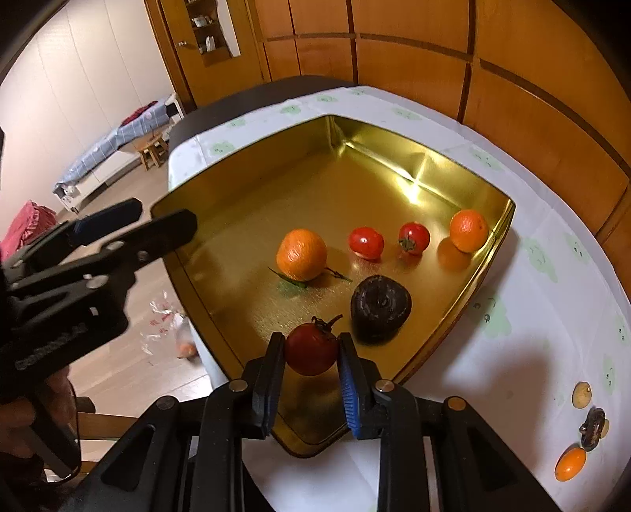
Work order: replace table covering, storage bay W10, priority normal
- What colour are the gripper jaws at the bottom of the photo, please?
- They are mostly black.
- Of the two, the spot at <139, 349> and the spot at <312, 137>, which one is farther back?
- the spot at <139, 349>
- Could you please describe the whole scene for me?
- A shiny gold tray holding small fruits and vegetables sits on a table with a pale, leaf-patterned covering, with black gripper jaws reaching in from the bottom of the view. A few more small items lie on the table to the right of the tray. Behind the table are wooden panels, and a bed with a blue cover can be seen in the background on the left.
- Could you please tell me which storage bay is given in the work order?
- Bay W10
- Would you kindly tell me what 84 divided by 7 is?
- It is 12
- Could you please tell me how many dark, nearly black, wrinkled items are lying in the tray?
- There is one.
